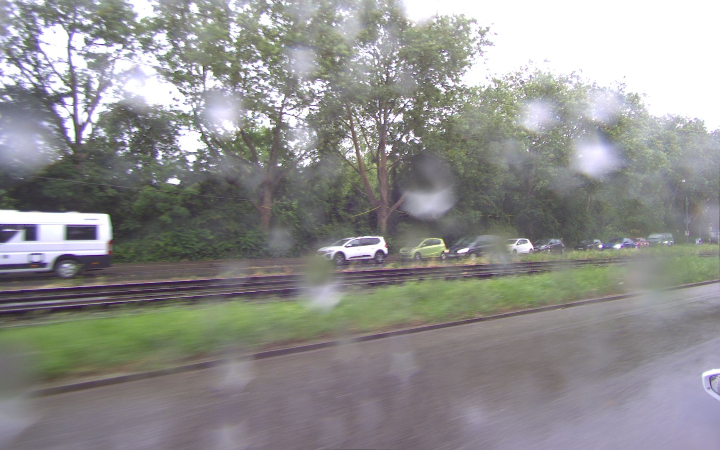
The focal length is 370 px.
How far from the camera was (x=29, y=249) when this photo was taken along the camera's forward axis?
13.5 m

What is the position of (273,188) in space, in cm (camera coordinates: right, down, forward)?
(-744, -314, 3068)

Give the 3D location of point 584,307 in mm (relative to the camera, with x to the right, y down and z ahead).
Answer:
(4916, 1696, 8195)

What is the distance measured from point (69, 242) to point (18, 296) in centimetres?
803

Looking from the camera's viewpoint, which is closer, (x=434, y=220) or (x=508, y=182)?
(x=434, y=220)

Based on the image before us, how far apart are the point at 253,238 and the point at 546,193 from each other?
34.6m

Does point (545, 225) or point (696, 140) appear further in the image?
point (696, 140)

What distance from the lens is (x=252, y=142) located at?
97.4 feet

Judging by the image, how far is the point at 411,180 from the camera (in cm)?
3393

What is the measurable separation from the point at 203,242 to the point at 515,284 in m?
19.5

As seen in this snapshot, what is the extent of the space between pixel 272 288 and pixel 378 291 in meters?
3.41

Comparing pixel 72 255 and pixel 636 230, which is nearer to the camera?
pixel 72 255

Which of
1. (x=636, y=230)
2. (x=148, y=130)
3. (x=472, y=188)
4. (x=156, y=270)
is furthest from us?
(x=636, y=230)

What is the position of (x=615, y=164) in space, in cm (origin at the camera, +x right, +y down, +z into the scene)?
(2461, -595, 3602)

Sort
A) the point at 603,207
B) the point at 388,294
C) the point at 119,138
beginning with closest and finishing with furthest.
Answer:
1. the point at 388,294
2. the point at 119,138
3. the point at 603,207

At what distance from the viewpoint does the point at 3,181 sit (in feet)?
57.9

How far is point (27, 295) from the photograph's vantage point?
24.4 ft

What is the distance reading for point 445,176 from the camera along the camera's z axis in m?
39.2

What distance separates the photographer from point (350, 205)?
106ft

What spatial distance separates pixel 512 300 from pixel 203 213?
20237mm

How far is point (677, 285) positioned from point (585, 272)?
126 inches

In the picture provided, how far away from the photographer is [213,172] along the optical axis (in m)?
23.2

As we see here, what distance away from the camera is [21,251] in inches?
525
